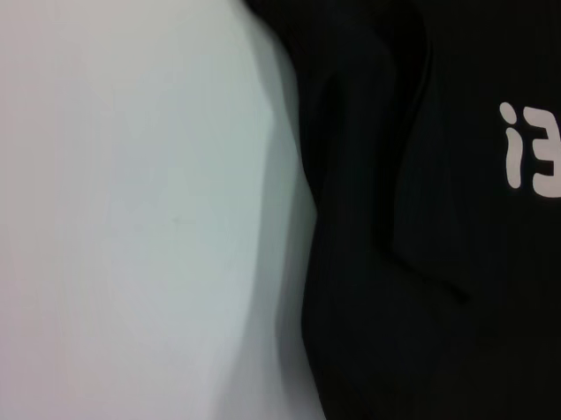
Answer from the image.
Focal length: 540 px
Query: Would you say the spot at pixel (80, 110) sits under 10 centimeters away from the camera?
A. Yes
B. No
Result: B.
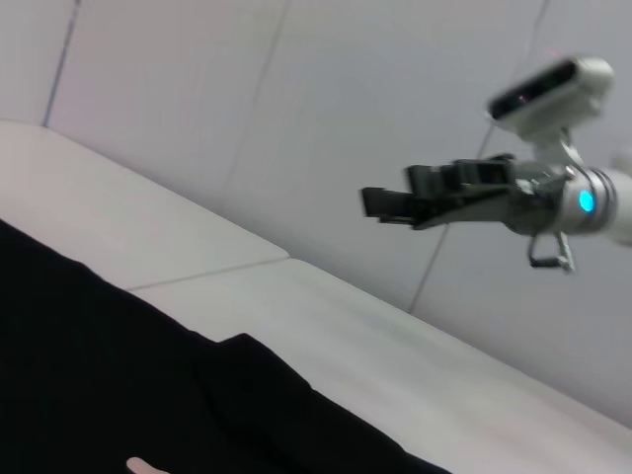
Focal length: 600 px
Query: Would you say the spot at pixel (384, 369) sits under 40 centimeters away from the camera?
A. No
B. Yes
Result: A.
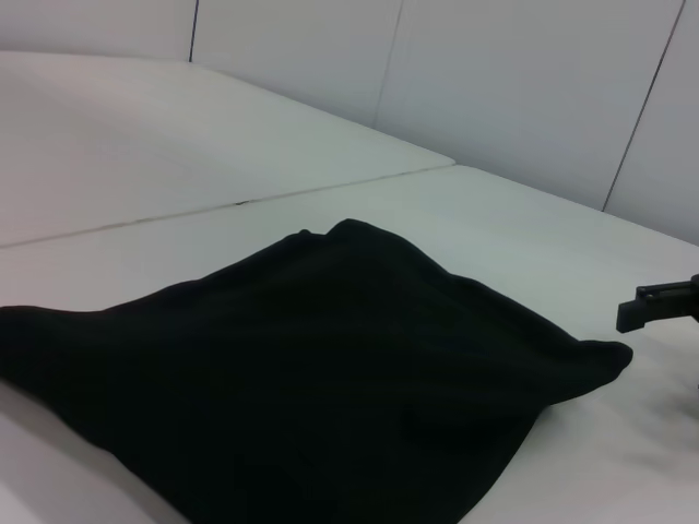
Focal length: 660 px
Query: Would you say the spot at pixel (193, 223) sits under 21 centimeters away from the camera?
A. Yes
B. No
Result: B.
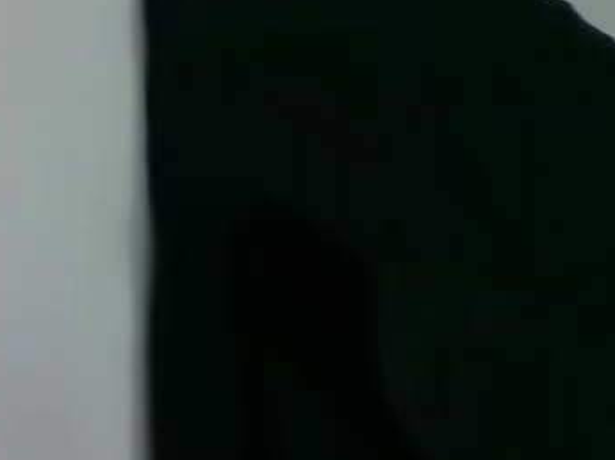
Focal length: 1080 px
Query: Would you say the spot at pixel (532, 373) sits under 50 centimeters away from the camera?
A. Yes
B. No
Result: A.
